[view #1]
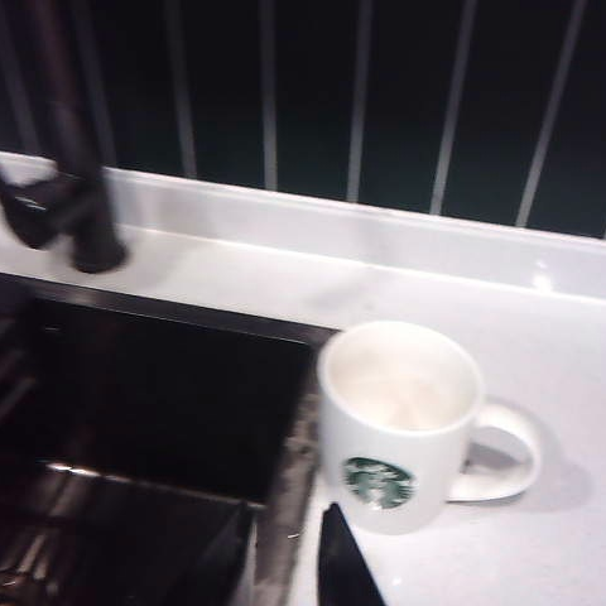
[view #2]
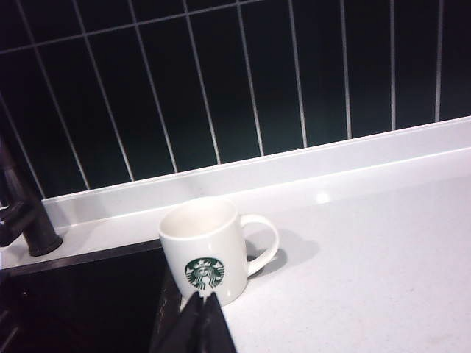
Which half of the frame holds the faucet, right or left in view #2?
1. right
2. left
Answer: 2.
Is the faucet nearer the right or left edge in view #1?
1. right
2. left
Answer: 2.
